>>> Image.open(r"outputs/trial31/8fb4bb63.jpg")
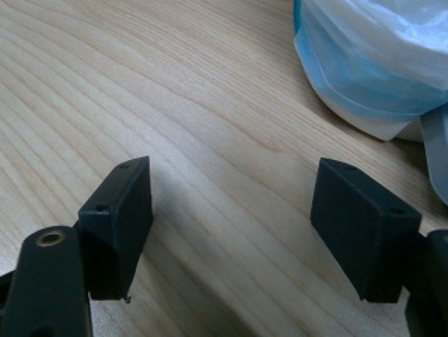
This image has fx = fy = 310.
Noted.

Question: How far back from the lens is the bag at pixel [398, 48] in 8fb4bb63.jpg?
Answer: 72 mm

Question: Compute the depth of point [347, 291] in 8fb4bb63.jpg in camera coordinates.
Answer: 98 mm

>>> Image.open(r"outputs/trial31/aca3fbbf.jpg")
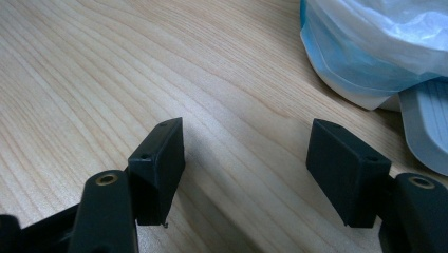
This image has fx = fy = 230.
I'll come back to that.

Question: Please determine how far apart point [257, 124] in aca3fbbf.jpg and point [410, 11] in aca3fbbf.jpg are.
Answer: 71 mm

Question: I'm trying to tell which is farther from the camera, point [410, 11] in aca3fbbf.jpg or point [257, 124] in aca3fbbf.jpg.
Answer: Point [257, 124] in aca3fbbf.jpg

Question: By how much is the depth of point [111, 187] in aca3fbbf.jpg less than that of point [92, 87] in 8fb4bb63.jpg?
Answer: 74 mm

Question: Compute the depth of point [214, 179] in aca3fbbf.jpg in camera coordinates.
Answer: 103 mm

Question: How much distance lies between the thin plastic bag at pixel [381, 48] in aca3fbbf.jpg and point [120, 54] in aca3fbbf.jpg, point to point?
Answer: 136 mm

